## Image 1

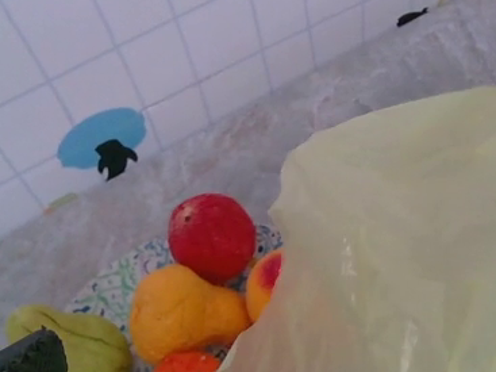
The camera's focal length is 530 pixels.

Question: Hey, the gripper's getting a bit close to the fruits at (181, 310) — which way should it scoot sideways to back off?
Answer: Right

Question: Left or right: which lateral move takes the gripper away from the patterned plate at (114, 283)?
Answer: Right

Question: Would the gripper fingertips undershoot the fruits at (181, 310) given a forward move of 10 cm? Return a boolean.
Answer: True

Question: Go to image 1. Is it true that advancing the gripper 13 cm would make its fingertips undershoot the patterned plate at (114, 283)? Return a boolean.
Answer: True

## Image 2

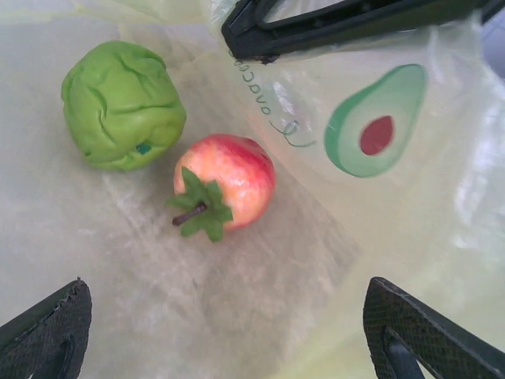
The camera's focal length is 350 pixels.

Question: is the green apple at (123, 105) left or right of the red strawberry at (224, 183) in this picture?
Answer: Left

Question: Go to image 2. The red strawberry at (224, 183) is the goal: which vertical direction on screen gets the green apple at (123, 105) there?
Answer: Down

